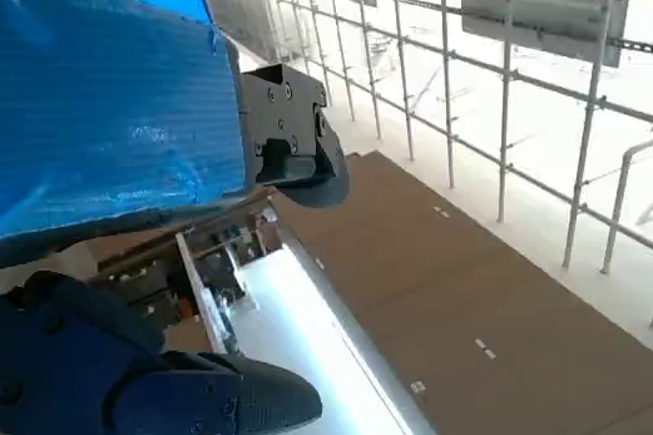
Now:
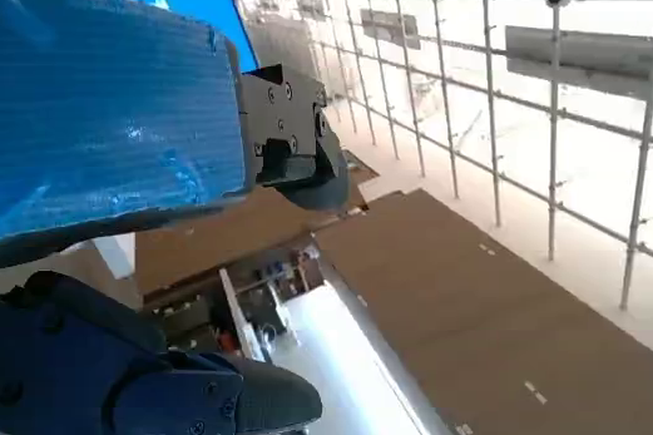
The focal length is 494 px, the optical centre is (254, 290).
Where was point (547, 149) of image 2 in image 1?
[499, 111]
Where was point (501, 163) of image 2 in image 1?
[455, 125]
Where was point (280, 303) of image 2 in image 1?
[237, 268]
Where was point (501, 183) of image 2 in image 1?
[455, 145]
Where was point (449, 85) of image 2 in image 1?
[405, 45]
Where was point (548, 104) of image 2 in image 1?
[501, 65]
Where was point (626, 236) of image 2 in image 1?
[570, 197]
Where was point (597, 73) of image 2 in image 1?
[548, 33]
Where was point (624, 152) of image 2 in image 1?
[571, 113]
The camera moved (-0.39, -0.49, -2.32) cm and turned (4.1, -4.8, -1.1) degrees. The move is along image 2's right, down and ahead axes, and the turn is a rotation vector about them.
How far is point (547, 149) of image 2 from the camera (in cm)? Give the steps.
In image 1: (499, 111)
Lens distortion: small
Without the rotation = (499, 111) rotated by (-4.1, 4.8, 1.1) degrees = (550, 148)
Parallax in x = 550 − 547 = 3 px, too small to triangulate
Estimated depth ≈ 304.7 cm
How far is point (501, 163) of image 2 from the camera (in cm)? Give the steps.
In image 1: (455, 125)
Lens distortion: small
Without the rotation = (455, 125) rotated by (-4.1, 4.8, 1.1) degrees = (503, 162)
Parallax in x = 503 − 501 = 2 px, too small to triangulate
Estimated depth ≈ 346.4 cm
